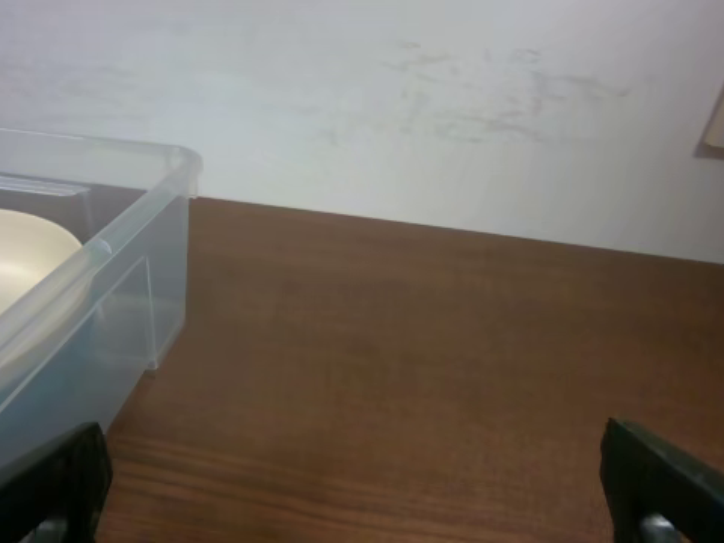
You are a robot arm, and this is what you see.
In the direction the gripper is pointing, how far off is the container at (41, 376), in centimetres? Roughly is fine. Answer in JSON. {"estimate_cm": 10}
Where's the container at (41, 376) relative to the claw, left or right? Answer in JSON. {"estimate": "left"}
